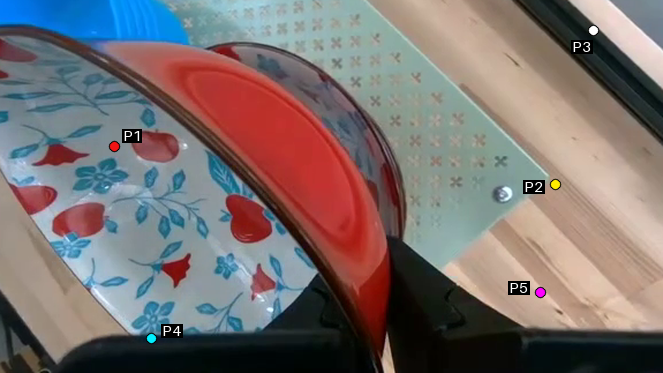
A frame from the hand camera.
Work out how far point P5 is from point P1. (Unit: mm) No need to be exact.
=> 342mm
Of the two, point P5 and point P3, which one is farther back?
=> Point P5
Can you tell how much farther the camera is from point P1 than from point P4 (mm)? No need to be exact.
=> 105mm
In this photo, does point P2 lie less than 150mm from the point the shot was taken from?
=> No
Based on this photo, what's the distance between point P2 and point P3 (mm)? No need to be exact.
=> 120mm
